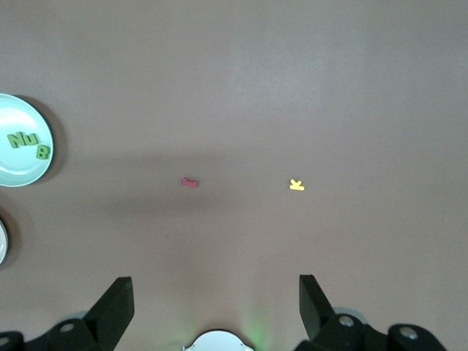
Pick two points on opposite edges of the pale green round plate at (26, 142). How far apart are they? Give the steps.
Real size ≈ 17.5 cm
Edges: (26, 102), (26, 184)
Apparent size = 184 - 102 = 82 px
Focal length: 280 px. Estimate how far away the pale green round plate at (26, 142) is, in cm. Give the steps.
Depth = focal length * real size / apparent size = 280 * 17.5 / 82 = 59.8 cm
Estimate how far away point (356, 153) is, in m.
0.615
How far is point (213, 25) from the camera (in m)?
0.565
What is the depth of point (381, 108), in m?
0.595
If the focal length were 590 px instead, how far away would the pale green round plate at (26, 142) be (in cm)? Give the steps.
Depth = focal length * real size / apparent size = 590 * 17.5 / 82 = 125.9 cm
